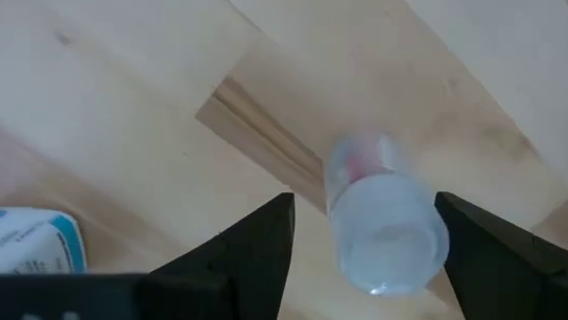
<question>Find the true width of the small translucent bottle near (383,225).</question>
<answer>1.1 inches.</answer>
